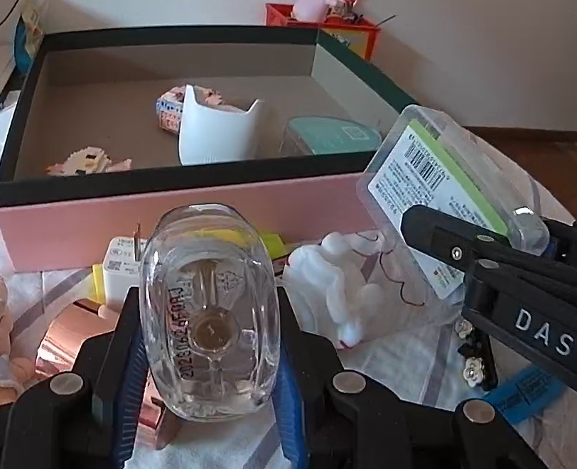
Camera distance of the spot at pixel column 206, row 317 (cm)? 10.7 cm
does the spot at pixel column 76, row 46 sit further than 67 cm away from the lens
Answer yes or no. No
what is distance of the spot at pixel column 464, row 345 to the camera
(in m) 0.219 m
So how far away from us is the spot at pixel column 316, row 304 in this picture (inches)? 7.4 in
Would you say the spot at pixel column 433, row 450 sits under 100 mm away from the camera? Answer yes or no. Yes
